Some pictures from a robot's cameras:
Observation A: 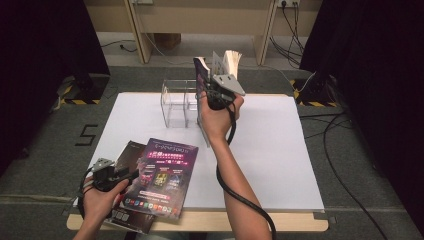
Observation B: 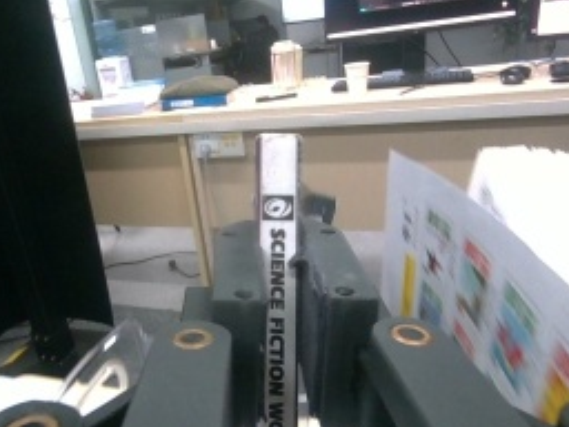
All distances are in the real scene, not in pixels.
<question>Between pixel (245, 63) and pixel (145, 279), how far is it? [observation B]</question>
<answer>around 3.3 m</answer>
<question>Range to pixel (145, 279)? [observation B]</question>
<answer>around 2.1 m</answer>
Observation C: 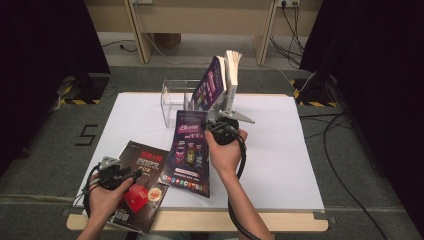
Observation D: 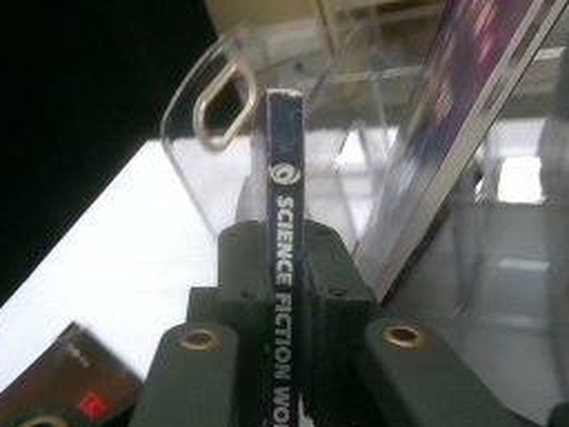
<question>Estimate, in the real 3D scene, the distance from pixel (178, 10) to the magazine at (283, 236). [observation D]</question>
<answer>around 1.4 m</answer>
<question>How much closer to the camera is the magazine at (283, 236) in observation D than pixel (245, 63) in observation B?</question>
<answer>4.8 m</answer>
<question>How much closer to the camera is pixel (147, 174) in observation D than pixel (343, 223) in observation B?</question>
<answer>1.1 m</answer>
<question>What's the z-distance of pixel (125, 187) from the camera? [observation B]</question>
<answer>around 1.7 m</answer>
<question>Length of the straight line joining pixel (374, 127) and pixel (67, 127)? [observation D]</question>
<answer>around 1.3 m</answer>
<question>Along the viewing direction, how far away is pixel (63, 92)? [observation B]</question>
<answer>around 1.2 m</answer>
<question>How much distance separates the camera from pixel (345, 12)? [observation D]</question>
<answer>around 1.7 m</answer>
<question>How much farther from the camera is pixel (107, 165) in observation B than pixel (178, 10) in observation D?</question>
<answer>0.4 m</answer>
